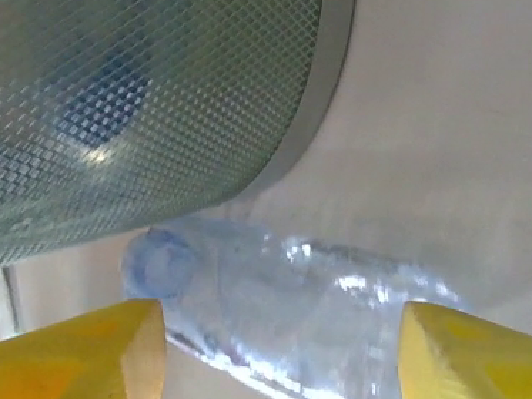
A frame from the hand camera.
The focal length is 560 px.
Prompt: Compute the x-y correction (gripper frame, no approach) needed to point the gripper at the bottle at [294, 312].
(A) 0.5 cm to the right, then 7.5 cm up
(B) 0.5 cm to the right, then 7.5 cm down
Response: B

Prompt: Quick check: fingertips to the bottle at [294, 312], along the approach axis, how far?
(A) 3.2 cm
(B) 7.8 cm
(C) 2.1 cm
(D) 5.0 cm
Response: B

